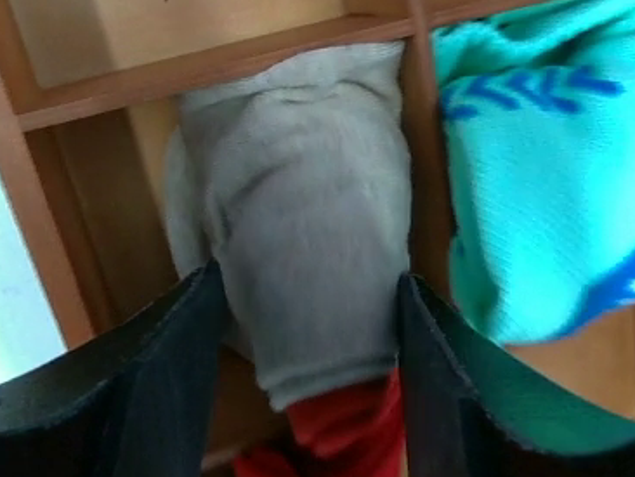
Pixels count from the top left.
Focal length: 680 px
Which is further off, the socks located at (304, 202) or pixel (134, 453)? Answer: socks located at (304, 202)
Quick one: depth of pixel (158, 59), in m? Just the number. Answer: 0.172
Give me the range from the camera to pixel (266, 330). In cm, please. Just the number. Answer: 14.4
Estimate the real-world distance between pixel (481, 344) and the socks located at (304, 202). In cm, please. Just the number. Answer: 5.2
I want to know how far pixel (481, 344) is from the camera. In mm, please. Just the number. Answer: 103
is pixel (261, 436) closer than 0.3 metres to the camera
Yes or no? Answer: Yes
